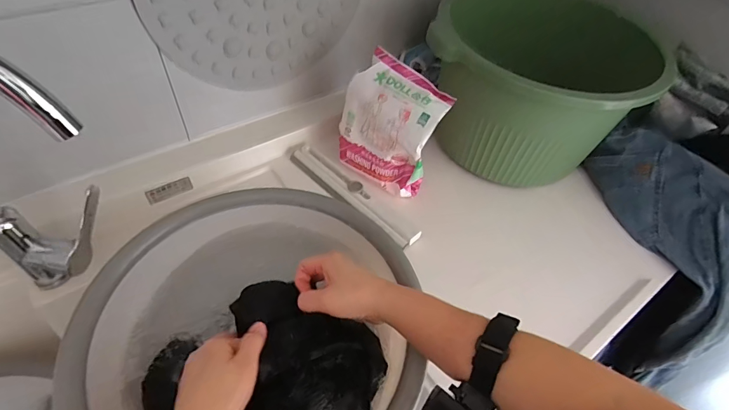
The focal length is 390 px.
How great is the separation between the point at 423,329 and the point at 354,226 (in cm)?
19.2

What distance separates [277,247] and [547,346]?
0.357 m

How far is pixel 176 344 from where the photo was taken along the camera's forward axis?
46.3cm

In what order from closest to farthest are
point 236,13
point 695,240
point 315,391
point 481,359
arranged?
point 481,359, point 315,391, point 236,13, point 695,240

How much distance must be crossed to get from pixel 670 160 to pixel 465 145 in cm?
33.9

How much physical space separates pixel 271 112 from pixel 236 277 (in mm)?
330

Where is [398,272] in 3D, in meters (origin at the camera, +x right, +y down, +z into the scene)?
(0.042, 0.085, 0.485)

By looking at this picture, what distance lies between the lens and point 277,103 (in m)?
0.716

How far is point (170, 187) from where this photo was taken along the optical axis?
2.094 ft

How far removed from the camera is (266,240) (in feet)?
1.809

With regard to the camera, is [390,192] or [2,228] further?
[390,192]

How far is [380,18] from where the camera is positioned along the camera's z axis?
73.9cm

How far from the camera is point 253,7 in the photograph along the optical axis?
58.0 centimetres

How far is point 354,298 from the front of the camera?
1.323ft

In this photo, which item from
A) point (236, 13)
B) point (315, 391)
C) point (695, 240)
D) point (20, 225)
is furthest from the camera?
point (695, 240)

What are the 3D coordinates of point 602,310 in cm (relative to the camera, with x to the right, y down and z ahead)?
(40.8, 18.1, 66.4)

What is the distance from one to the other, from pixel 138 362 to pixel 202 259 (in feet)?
0.467

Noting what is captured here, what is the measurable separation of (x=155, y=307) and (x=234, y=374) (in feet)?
0.658

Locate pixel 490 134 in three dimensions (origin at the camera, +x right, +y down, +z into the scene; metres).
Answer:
(0.211, -0.118, 0.648)

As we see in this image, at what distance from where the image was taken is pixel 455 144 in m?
0.725

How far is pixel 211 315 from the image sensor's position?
19.28 inches

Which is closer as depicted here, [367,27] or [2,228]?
[2,228]

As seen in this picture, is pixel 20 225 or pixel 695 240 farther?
pixel 695 240
